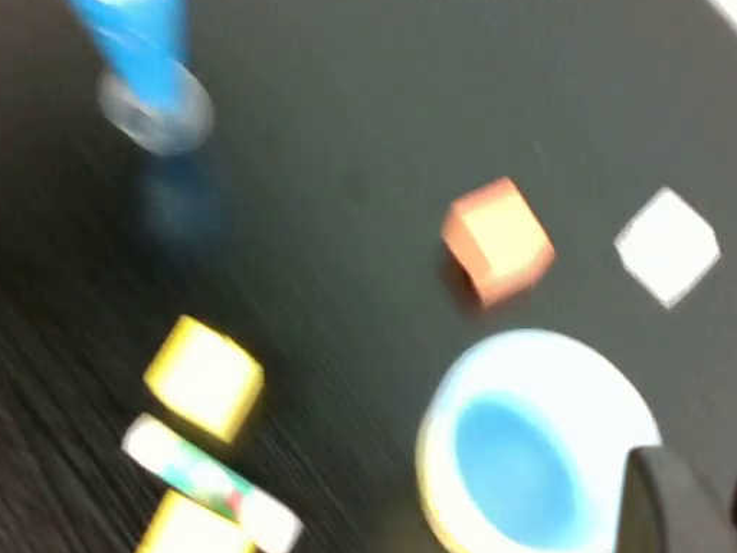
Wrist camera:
Looking at this photo, is the spot at 229,484 farther from the camera than the spot at 671,105? Yes or no?
=> no
What's the distance to the spot at 377,360 from the camera position in millimeters? Roughly is fine.
=> 463mm
From where the camera sits, does the spot at 730,131 lie nearer than the spot at 622,357? Yes or no?
=> no
